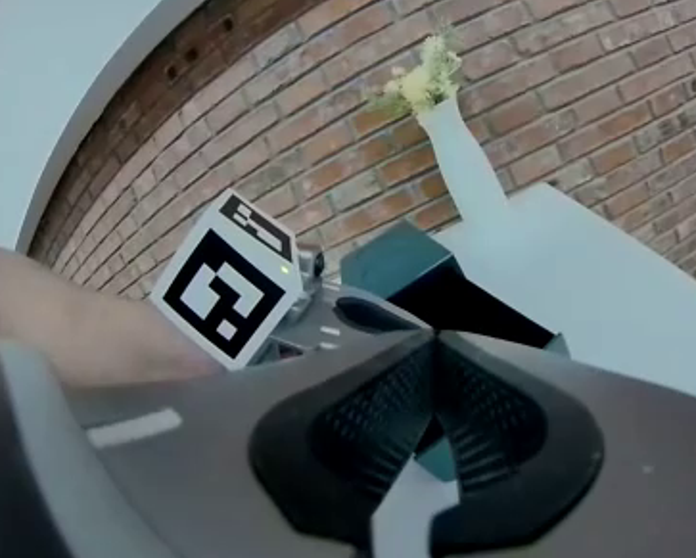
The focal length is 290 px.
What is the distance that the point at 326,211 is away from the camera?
0.644 meters

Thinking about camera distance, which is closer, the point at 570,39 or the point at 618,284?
the point at 618,284

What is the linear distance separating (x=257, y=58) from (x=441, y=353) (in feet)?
2.204

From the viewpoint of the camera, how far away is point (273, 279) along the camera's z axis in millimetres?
157

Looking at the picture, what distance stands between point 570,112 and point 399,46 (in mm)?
375

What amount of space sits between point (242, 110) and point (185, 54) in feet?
0.730

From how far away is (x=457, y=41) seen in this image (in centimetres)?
38.7

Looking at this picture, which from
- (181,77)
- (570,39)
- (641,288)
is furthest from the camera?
(181,77)

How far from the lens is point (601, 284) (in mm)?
227

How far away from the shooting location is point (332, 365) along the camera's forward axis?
0.308 ft

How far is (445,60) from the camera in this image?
323 millimetres

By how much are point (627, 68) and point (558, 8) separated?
0.662 ft

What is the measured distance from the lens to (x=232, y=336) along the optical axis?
0.539 ft

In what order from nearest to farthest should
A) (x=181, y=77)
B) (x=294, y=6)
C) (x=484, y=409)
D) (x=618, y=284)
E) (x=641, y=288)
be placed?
(x=484, y=409)
(x=641, y=288)
(x=618, y=284)
(x=294, y=6)
(x=181, y=77)

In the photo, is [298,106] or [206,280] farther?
[298,106]

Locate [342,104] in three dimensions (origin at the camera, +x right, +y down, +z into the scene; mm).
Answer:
(-28, -339, 515)

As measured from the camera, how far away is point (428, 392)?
0.113 metres

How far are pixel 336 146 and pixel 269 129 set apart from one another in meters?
0.159

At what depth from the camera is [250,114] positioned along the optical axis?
57.9 centimetres

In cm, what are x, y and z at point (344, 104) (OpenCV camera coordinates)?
(-2.4, -33.8, 51.3)

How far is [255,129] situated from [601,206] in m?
0.797

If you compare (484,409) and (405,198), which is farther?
(405,198)

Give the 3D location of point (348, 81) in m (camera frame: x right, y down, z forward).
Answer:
(-0.020, -0.378, 0.489)
